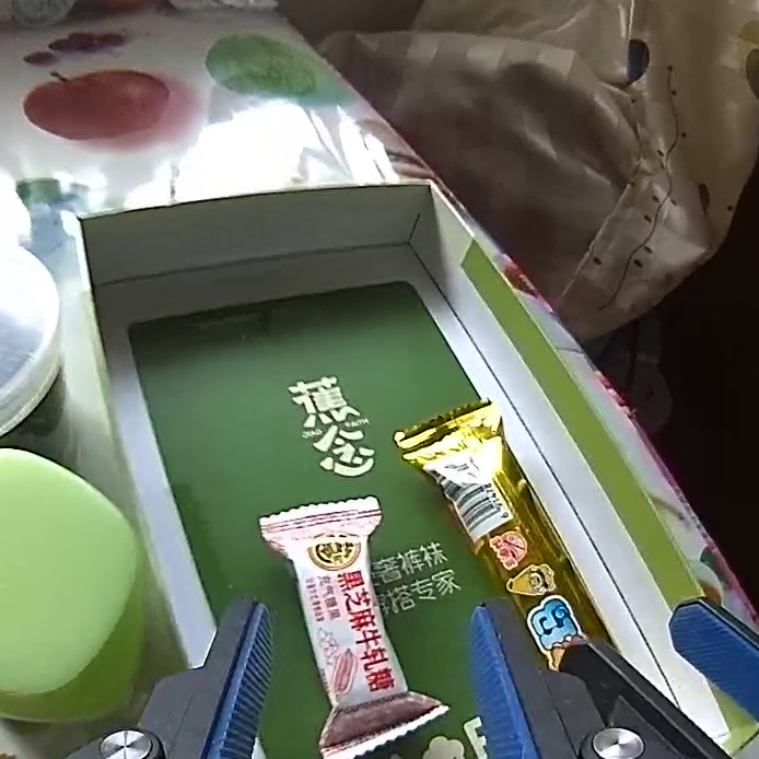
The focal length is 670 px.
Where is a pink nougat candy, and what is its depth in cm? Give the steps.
Position in the image: (353, 633)
Endpoints: (309, 504), (388, 743)
Apparent span = sqrt((388 - 309)^2 + (743 - 504)^2) = 252 px
Physical span: about 7.1 cm
Distance from the camera = focal length * physical span / apparent span = 670 * 7.1 / 252 = 18.9 cm
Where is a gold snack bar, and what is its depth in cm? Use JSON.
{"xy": [479, 502], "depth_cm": 20.2}
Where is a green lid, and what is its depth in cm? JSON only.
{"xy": [14, 579], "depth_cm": 11.7}
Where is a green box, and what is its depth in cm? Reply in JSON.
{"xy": [446, 229], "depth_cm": 26.4}
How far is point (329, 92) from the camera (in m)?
0.361
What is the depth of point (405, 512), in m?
0.217
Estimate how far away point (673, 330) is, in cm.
79.2
